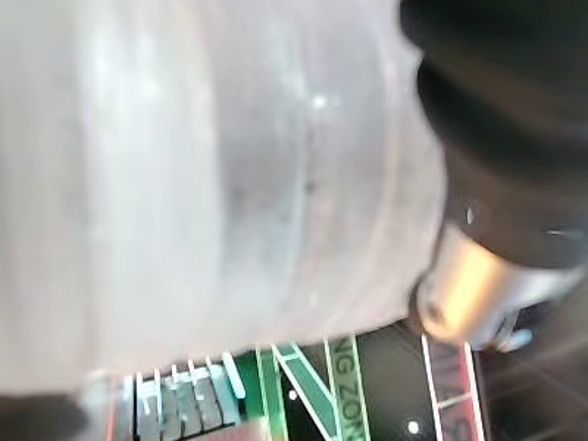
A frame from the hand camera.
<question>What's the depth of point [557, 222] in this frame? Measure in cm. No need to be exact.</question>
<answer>about 7 cm</answer>
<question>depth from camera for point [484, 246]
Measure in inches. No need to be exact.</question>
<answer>about 3 in</answer>
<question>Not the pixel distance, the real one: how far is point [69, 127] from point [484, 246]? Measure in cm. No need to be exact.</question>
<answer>about 8 cm</answer>
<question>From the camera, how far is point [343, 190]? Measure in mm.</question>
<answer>about 103 mm</answer>
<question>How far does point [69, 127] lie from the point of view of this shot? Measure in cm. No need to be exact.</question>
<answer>about 8 cm</answer>
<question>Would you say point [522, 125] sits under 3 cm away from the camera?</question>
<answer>no</answer>
